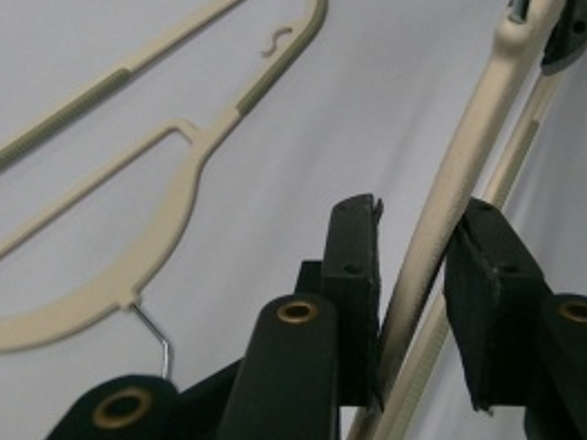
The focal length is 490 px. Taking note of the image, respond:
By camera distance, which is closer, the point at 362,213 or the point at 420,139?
the point at 362,213

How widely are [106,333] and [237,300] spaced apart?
0.060 m

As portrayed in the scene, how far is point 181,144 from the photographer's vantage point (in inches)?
10.64

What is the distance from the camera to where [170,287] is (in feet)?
0.764

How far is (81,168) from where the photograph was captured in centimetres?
27.5

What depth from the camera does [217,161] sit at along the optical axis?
26.1cm

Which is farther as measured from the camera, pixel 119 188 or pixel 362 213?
pixel 119 188

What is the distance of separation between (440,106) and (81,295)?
197mm

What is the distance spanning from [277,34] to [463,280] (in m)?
0.246

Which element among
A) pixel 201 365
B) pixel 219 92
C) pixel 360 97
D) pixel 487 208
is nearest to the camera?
pixel 487 208

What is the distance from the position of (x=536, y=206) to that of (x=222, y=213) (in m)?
0.151

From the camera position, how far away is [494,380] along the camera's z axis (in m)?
0.075

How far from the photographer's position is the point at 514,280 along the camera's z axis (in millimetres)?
71

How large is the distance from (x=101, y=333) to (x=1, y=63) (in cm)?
20.1

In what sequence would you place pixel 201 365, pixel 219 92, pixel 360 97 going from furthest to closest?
pixel 219 92 > pixel 360 97 > pixel 201 365

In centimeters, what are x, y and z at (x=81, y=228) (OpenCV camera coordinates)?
(-10.3, 0.4, 25.7)

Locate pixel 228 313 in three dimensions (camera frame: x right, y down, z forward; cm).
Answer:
(-2.7, 4.1, 22.1)

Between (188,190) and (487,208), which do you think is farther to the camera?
(188,190)

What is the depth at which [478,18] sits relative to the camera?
27.1 centimetres

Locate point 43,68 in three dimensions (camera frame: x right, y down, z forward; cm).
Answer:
(-15.1, -9.4, 31.8)

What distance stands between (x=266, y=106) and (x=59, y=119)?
0.384ft

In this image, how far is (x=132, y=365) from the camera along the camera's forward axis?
0.719 ft

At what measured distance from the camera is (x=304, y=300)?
0.076 m
